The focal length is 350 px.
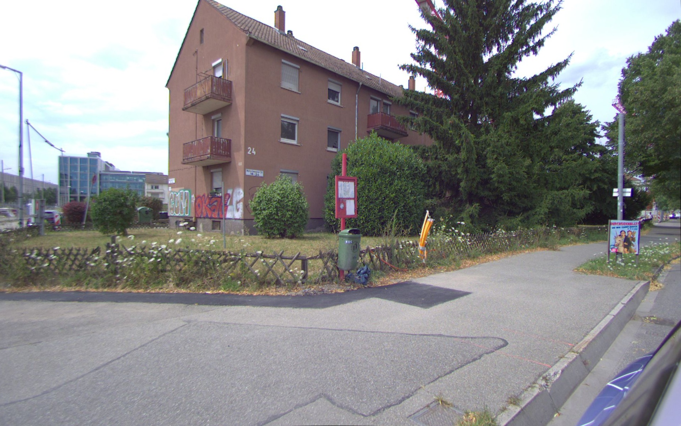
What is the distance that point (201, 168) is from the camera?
780 inches

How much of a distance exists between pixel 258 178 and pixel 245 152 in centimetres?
132

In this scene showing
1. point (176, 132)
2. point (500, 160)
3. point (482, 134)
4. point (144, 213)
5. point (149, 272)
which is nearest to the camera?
point (149, 272)

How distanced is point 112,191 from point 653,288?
18.3 metres

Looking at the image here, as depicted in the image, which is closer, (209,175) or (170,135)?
(209,175)

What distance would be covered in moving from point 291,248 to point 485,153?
1222 centimetres

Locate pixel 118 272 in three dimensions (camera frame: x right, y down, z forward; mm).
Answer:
(-4013, 1128, 6511)

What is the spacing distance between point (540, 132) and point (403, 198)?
7.96 meters

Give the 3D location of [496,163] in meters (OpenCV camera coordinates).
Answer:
(7.67, -2.07, 16.85)

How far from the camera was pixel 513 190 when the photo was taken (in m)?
17.0

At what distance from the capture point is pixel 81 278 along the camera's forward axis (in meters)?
6.48

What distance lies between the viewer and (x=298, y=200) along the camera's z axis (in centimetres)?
1373

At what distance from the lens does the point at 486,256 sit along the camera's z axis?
33.8 feet

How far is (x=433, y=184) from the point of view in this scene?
19590 mm

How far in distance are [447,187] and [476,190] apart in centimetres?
179

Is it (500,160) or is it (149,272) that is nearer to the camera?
(149,272)

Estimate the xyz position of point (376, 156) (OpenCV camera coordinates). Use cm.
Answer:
(191, -237, 1661)

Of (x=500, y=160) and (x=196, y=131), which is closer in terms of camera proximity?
(x=500, y=160)

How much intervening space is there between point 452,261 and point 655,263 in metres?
5.79

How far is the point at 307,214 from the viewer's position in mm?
14320

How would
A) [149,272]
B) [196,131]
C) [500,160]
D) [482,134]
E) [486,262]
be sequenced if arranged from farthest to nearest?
[196,131] > [482,134] > [500,160] > [486,262] > [149,272]

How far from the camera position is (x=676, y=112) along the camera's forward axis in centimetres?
2100

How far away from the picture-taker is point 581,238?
16.3m
